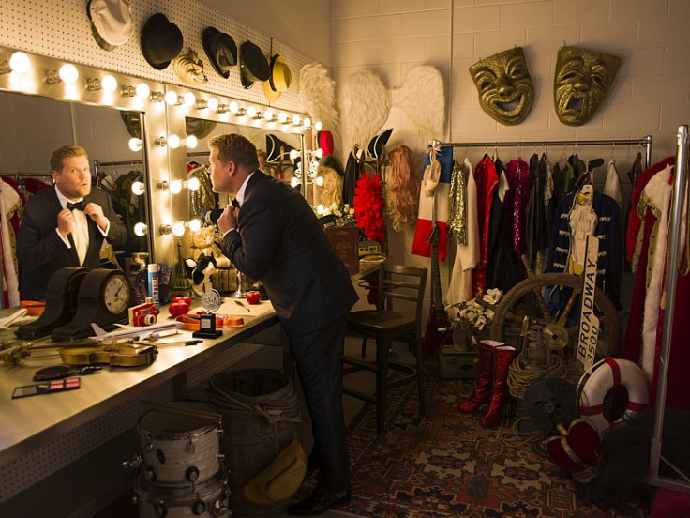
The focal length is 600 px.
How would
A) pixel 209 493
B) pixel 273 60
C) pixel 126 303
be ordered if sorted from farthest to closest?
pixel 273 60 > pixel 126 303 > pixel 209 493

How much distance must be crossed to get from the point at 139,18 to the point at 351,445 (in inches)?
96.6

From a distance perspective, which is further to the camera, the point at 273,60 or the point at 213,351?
the point at 273,60

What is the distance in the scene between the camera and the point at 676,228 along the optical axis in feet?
8.20

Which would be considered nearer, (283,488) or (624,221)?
(283,488)

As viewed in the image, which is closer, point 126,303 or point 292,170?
point 126,303

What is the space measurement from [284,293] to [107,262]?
832 mm

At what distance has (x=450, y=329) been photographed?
444 cm

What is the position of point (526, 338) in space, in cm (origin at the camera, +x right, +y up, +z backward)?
(108, -47, -360)

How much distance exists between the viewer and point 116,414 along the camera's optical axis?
9.53ft

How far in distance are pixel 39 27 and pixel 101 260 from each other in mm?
980

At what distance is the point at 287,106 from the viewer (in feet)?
14.3

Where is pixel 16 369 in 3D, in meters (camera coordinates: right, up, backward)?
(-1.13, -0.38, -2.07)

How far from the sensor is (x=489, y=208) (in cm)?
439

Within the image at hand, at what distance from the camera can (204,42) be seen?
131 inches

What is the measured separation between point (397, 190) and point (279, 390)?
2.58 m

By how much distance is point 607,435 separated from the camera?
2840mm

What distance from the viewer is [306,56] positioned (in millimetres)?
4652

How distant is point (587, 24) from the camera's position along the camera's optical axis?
173 inches

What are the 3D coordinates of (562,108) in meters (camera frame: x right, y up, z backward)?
(1.59, 1.11, -4.43)

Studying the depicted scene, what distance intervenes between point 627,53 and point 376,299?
8.45 ft

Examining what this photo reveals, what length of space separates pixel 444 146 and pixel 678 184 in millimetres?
2285

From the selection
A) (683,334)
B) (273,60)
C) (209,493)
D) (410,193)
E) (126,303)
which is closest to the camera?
(209,493)
